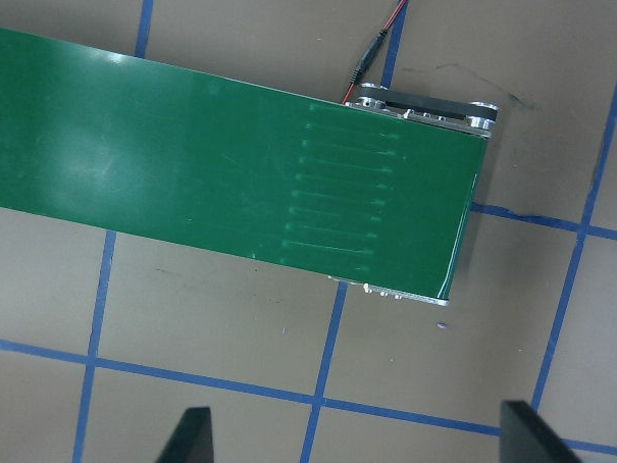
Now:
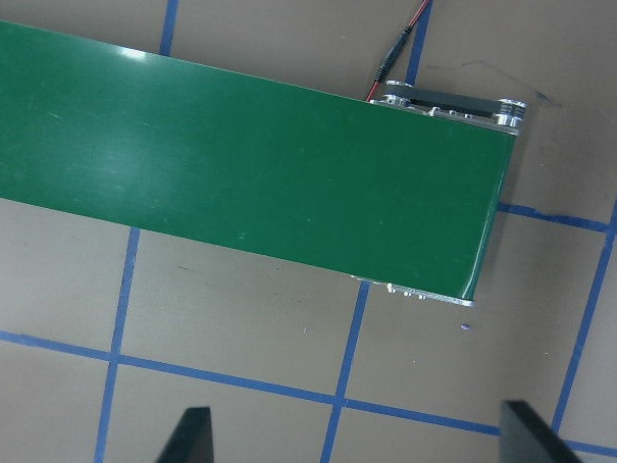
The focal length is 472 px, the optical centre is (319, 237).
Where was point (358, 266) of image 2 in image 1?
[336, 267]
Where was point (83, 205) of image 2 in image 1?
[57, 208]
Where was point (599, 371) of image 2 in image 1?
[571, 367]
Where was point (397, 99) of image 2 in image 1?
[372, 101]
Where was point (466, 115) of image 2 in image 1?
[440, 118]
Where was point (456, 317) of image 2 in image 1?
[432, 316]
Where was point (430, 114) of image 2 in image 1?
[405, 117]
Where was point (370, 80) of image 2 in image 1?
[346, 82]
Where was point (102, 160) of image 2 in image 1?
[76, 162]
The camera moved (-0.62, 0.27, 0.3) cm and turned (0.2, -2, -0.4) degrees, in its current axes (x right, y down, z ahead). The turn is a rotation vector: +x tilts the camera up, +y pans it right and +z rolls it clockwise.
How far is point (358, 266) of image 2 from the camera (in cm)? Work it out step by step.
In image 1: (336, 267)
Lens distortion: small
With the camera's turn undone = (336, 267) rotated by (-0.2, 2, 0.4) degrees = (352, 269)
Shift in x = 352 - 358 = -6 px, too small to triangulate
Depth by eye: about 41.4 cm
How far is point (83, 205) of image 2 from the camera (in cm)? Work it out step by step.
In image 1: (57, 208)
Lens distortion: small
With the camera's turn undone = (57, 208) rotated by (-0.2, 2, 0.4) degrees = (78, 208)
Shift in x = 78 - 83 = -5 px, too small to triangulate
Depth by eye: about 41.0 cm
